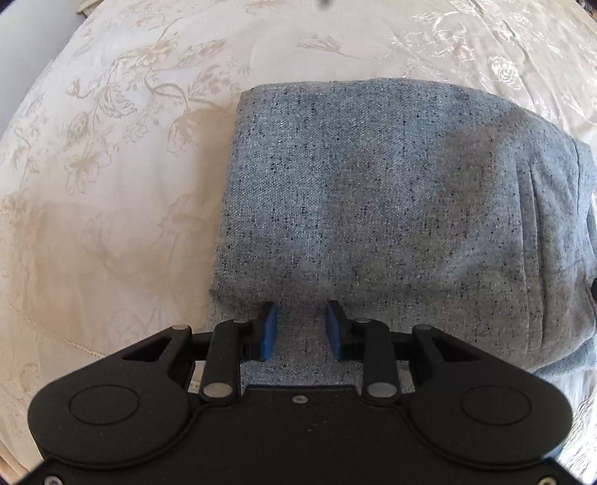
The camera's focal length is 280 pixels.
Say which is more distant from the camera: the surface at <333, 206> or the surface at <366, 335>.
A. the surface at <333, 206> B. the surface at <366, 335>
=> A
Say which is more distant from the camera: the surface at <209, 23> or the surface at <446, 185>.
A. the surface at <209, 23> B. the surface at <446, 185>
=> A
Say which is more distant from the camera: the surface at <267, 118> or the surface at <343, 333>.
A. the surface at <343, 333> B. the surface at <267, 118>
=> B
What's the distance between the surface at <366, 335> and the surface at <267, 118>?
A. 3.2 centimetres B. 6.4 centimetres C. 12.4 centimetres D. 1.7 centimetres
=> C
please estimate depth for the surface at <356, 236>
A. 13.6 centimetres B. 19.9 centimetres C. 9.3 centimetres D. 6.3 centimetres
=> A
Now find how far the surface at <356, 236> is from the surface at <209, 23>.
A. 18.8 centimetres B. 54.0 centimetres C. 31.9 centimetres D. 91.5 centimetres
=> C
